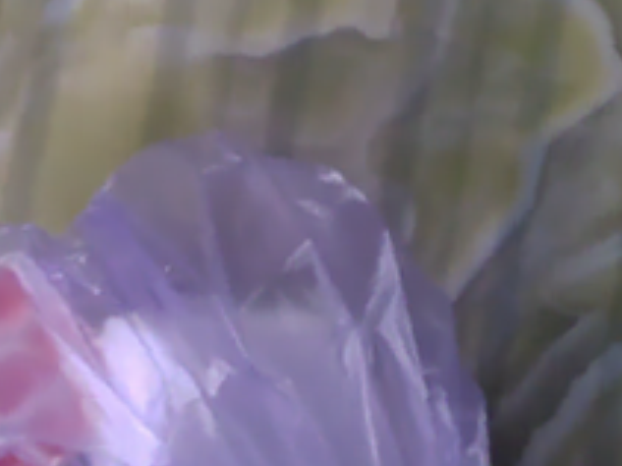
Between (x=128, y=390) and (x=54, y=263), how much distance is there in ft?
0.14

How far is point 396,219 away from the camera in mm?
436

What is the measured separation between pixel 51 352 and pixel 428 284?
0.10m

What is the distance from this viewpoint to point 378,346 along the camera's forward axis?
1.143ft

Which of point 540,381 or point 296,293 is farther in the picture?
point 540,381

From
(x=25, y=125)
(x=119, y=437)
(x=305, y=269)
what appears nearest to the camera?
(x=119, y=437)

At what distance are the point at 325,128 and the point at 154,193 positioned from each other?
9.0 centimetres

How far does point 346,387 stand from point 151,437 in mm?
52

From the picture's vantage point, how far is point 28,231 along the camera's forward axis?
0.36 metres

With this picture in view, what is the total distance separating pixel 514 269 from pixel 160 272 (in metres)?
0.14

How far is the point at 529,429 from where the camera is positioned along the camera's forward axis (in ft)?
1.44

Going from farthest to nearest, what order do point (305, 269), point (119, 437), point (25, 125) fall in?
point (25, 125), point (305, 269), point (119, 437)

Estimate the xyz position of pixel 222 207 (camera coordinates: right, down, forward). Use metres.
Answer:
(-0.024, -0.007, 0.357)

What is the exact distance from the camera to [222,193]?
0.36 m

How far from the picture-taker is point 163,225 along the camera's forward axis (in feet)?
1.16

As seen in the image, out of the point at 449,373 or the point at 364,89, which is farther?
the point at 364,89

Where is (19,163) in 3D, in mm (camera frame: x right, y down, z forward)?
(-94, -22, 425)

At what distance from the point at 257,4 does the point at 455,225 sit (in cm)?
9.7

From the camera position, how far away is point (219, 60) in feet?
1.42

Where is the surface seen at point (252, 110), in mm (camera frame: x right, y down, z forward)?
(-19, -40, 432)

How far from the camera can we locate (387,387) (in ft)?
1.13

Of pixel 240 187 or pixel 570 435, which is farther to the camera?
pixel 570 435

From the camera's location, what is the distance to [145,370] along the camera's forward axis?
0.33m
